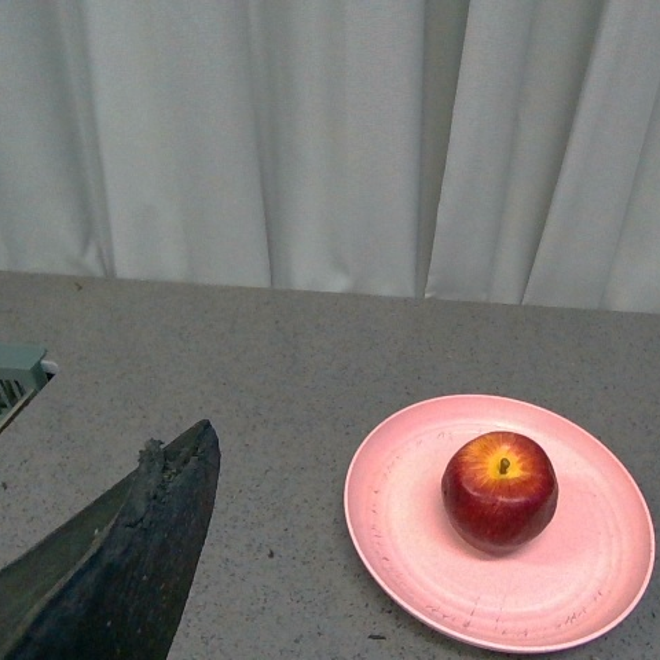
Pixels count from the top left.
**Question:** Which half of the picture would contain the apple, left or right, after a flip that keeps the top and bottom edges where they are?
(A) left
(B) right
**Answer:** A

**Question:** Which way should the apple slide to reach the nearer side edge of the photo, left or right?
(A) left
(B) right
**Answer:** B

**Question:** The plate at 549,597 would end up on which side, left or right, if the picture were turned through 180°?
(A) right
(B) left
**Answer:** B

